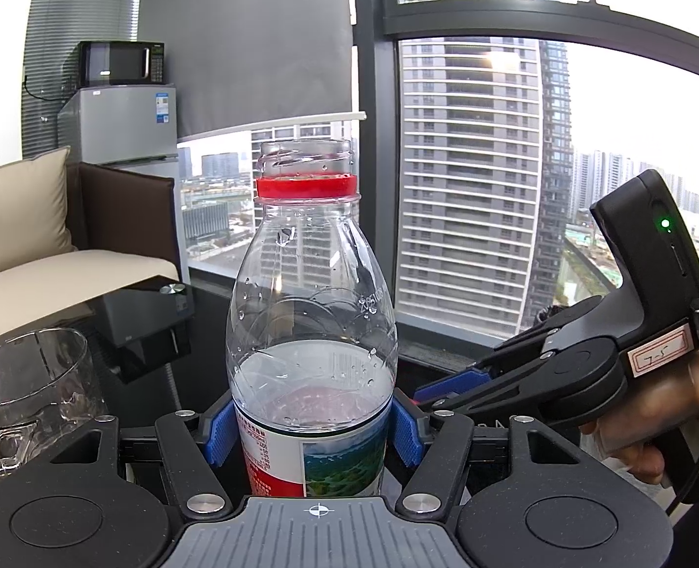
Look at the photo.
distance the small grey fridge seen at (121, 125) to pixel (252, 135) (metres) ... 0.585
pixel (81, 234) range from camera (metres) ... 1.142
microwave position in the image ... (121, 64)
